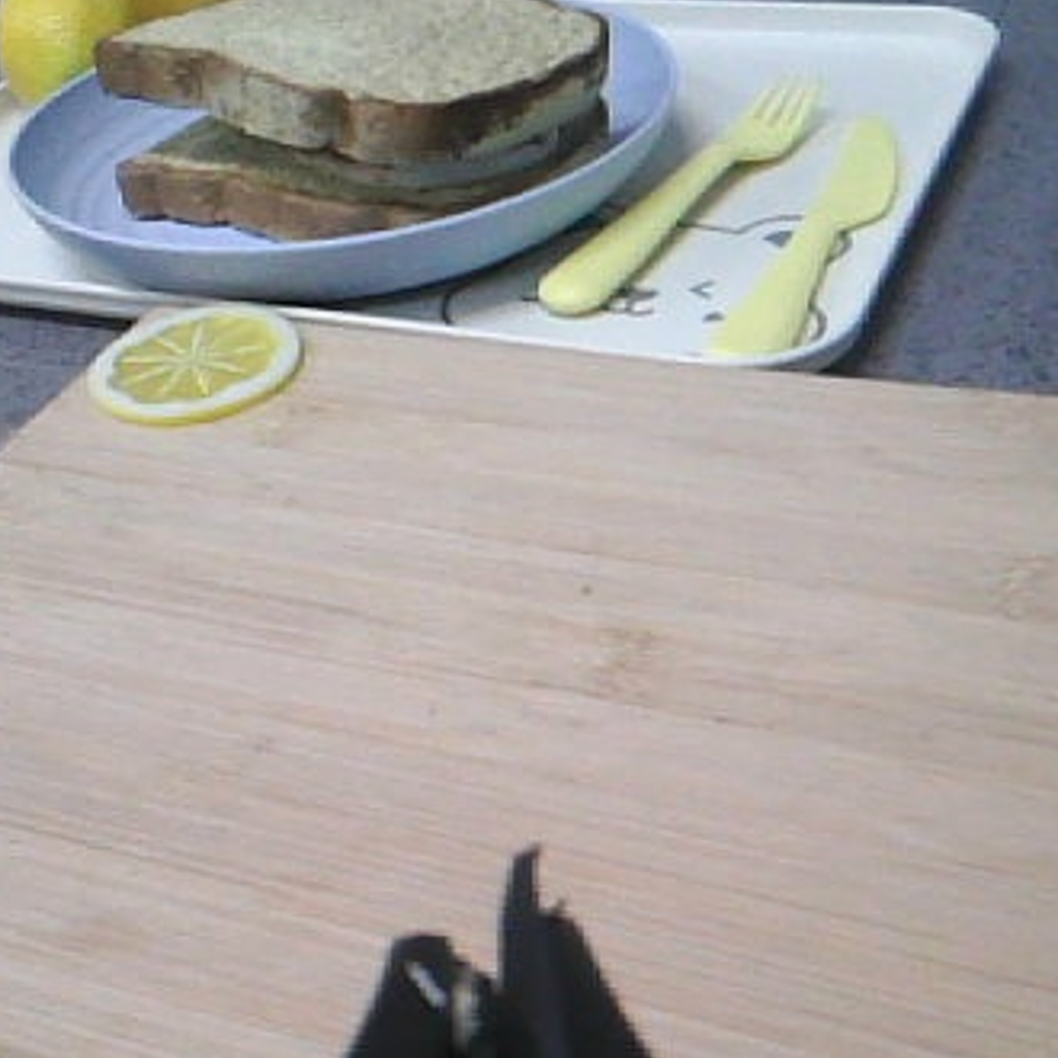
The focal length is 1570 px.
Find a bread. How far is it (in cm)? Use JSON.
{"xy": [367, 62], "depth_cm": 47.5}
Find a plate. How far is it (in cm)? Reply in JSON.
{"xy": [68, 149], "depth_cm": 55.3}
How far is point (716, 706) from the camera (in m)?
0.31
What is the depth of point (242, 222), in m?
0.51
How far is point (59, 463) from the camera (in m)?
0.41
